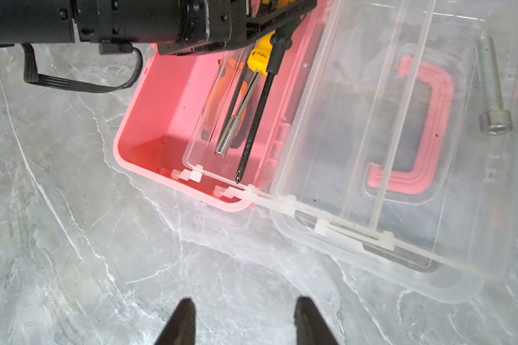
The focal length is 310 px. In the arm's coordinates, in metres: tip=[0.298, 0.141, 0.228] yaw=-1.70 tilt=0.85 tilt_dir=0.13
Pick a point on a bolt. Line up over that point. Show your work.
Bolt: at (495, 121)
Spot straight below the gripper: (301, 277)
Offset right in the image ≈ 0.129 m
Offset up in the image ≈ 0.086 m
Image right, in the arm's axes = (cos(yaw), sin(yaw)) = (cos(-1.70), sin(-1.70)) = (-0.129, -0.992)
Image up, in the arm's axes = (-sin(yaw), cos(yaw)) = (0.992, -0.129)
Move = offset right * image right + offset up * image up = 0.129 * (-0.129, -0.992) + 0.086 * (0.992, -0.129) = (0.069, -0.139) m
Target = tip + move = (0.298, 0.141) + (0.069, -0.139) = (0.367, 0.002) m
Length of the move = sqrt(0.069^2 + (-0.139)^2) = 0.155 m
Lined up already (within 0.02 m)? 0.155 >= 0.02, so no
